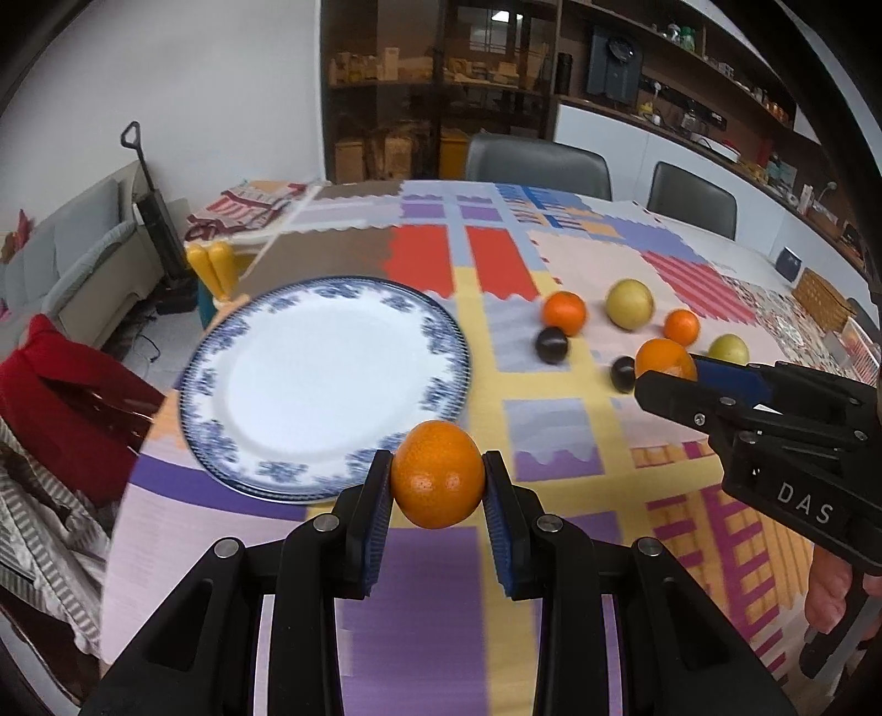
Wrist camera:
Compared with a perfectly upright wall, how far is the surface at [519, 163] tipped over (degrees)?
27 degrees
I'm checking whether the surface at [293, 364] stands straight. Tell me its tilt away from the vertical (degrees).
88 degrees
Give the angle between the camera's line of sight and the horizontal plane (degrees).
44 degrees
